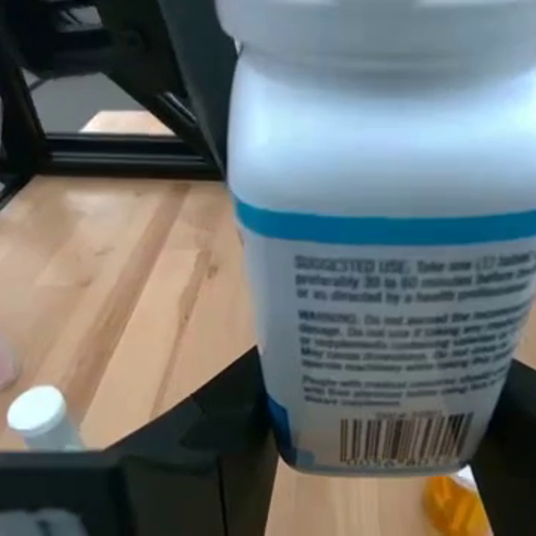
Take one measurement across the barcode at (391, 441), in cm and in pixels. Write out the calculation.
Actual size ≈ 2.0 cm
Opposite edges: (340, 444), (465, 438)
Size in the image = sqrt((465 - 340)^2 + (444 - 438)^2) = 125 px
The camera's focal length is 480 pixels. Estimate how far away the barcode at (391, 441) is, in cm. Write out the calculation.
Depth = focal length * actual size / size in the image = 480 * 2.0 / 125 = 7.7 cm
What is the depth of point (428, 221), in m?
0.052
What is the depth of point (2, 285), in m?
0.400
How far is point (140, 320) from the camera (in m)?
0.372
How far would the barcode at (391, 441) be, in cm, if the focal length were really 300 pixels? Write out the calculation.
Depth = focal length * actual size / size in the image = 300 * 2.0 / 125 = 4.8 cm
